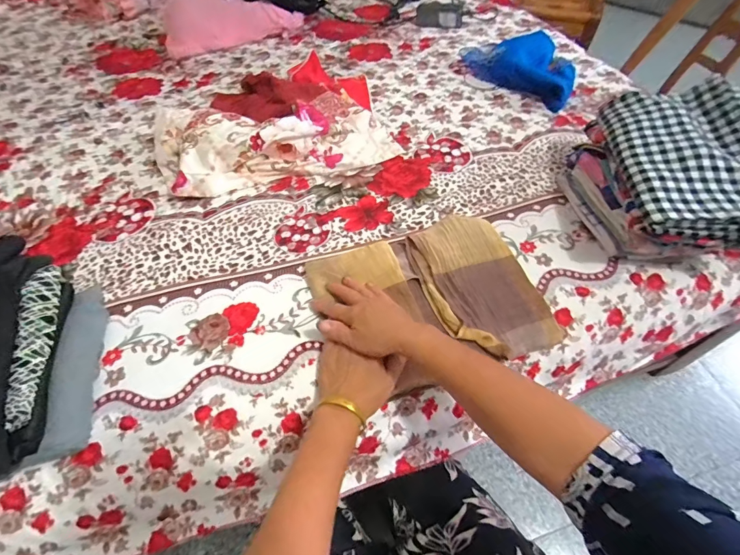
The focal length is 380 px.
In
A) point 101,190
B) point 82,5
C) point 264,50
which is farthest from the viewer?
point 82,5

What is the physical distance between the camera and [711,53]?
37.67 inches

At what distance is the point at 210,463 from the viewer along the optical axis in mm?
424

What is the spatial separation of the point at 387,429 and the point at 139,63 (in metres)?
1.044

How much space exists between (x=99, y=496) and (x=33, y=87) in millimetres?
942

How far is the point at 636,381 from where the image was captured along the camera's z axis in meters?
0.916

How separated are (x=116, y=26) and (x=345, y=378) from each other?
121.1 cm

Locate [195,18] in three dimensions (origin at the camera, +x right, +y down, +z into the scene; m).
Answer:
(-0.445, -0.662, 0.966)

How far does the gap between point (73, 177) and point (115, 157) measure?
7.8 centimetres

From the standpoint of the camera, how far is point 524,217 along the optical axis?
594mm

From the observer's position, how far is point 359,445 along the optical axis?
0.449 meters

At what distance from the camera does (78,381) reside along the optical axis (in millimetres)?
442

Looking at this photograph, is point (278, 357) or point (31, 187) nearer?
point (278, 357)

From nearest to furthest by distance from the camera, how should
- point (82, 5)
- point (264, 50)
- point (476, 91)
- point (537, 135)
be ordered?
1. point (537, 135)
2. point (476, 91)
3. point (264, 50)
4. point (82, 5)

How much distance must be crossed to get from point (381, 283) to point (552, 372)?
25.2 cm

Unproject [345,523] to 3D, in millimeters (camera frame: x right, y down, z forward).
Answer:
(-30, 307, 473)

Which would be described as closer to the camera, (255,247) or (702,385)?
(255,247)

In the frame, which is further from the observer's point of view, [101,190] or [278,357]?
[101,190]

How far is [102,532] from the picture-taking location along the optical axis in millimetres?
420

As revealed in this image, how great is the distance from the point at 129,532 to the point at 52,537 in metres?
0.072

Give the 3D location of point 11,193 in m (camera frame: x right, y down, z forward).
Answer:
(-0.627, -0.147, 0.663)

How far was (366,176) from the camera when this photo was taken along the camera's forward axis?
679mm

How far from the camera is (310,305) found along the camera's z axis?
1.674 ft
